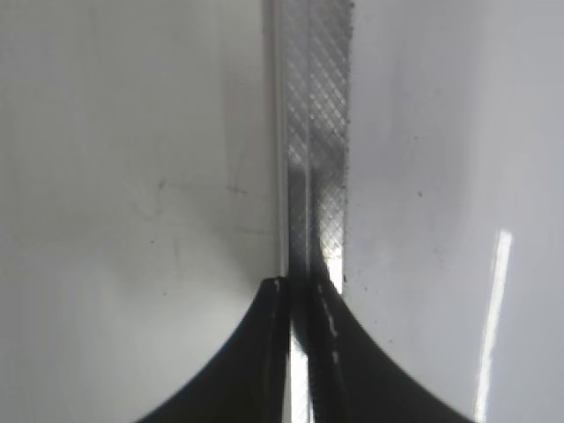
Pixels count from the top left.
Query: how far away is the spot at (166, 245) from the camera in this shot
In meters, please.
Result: 0.110 m
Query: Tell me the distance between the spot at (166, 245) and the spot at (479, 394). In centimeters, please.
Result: 9.6 cm
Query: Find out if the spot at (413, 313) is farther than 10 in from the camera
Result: no
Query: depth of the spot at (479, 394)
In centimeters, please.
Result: 12.3 cm
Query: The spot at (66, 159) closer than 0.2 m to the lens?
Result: yes
